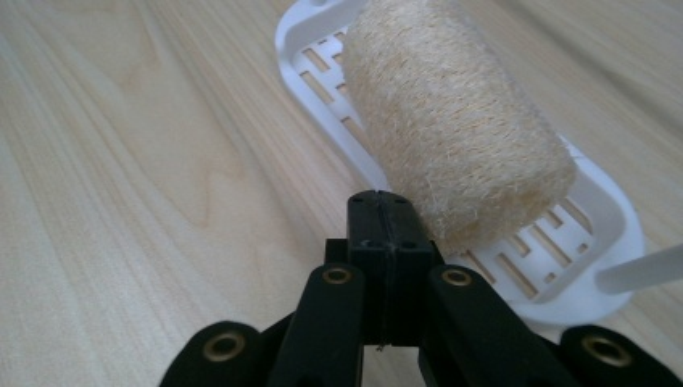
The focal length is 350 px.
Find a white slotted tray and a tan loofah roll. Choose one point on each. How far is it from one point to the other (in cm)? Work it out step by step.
White slotted tray: at (538, 266), depth ≈ 12.3 cm
Tan loofah roll: at (467, 149), depth ≈ 9.7 cm
Difference in the image plane ≈ 5.2 cm
Depth difference = 12.3 - 9.7 = 2.6 cm
Total distance = sqrt(difference in the image plane^2 + depth difference^2) = sqrt(5.2^2 + 2.6^2) = 5.8 cm
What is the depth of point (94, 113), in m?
0.152
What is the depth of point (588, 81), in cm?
16.1
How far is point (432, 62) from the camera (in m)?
0.105
